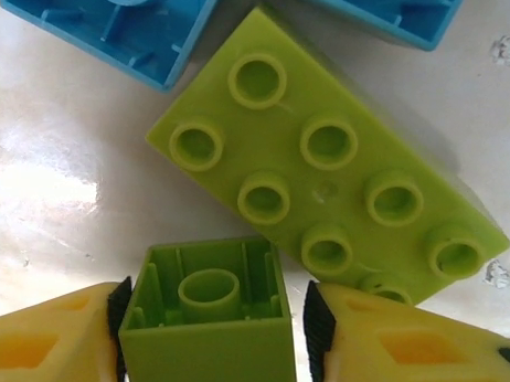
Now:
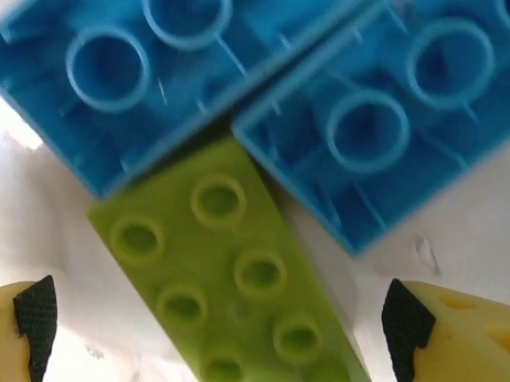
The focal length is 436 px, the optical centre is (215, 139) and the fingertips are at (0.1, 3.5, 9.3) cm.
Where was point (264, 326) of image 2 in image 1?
[355, 198]
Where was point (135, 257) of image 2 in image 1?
[201, 164]
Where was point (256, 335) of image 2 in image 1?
[350, 206]
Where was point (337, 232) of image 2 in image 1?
[402, 31]
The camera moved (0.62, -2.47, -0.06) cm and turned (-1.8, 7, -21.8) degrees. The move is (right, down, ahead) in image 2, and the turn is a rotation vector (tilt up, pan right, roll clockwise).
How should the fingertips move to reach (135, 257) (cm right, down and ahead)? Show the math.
Same point in image 1: (201, 164)
Lens distortion: small
Without the rotation = (201, 164) rotated by (1.8, -7, 21.8) degrees = (143, 134)
Parallax in y = 134 - 257 = -123 px
Pixels from centre = 134 - 139 = -5 px
Depth = (focal length * move down - pixels from centre * move ahead) / parallax = (436 * (-2.47) - (-5) * (-0.06)) / (-123) = (-1076.92 - 0.3) / (-123) = -1077.22 / (-123) = 8.8 cm
Right of the camera = (x - centre x) * depth / focal length = (135 - 215) * 8.8 / 436 = -1.6 cm
Down from the camera = (y - centre y) * depth / focal length = (257 - 139) * 8.8 / 436 = 2.4 cm
From the fingertips = (right, down, depth) - fingertips = (-1.6, 2.4, 8.8) - (0.1, 3.5, 9.3) = (-1.7, -1.1, -0.5) cm
Would the fingertips close on that exact spot? maybe
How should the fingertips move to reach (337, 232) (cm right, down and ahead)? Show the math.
Same point in image 1: (402, 31)
Lens distortion: small
Without the rotation = (402, 31) rotated by (1.8, -7, 21.8) degrees = (371, 87)
Parallax in y = 87 - 232 = -145 px
Pixels from centre = 87 - 139 = -52 px
Depth = (focal length * move down - pixels from centre * move ahead) / parallax = (436 * (-2.47) - (-52) * (-0.06)) / (-145) = (-1076.92 - 3.12) / (-145) = -1080.04 / (-145) = 7.4 cm
Right of the camera = (x - centre x) * depth / focal length = (337 - 215) * 7.4 / 436 = 2.1 cm
Down from the camera = (y - centre y) * depth / focal length = (232 - 139) * 7.4 / 436 = 1.6 cm
From the fingertips = (right, down, depth) - fingertips = (2.1, 1.6, 7.4) - (0.1, 3.5, 9.3) = (2.0, -1.9, -1.9) cm
Would the fingertips close on that exact spot? no
